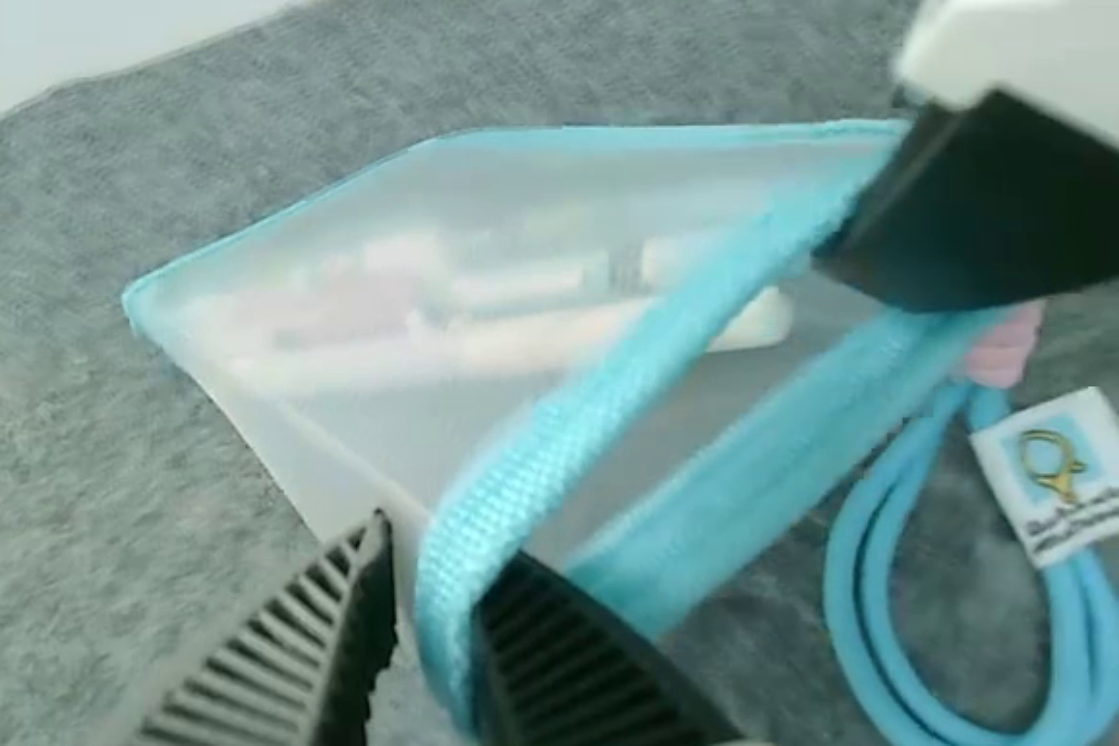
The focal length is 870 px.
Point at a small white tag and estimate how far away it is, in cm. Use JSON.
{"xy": [1046, 495], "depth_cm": 17.9}
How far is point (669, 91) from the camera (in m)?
0.279
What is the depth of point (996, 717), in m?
0.158
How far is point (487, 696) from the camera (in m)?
0.098
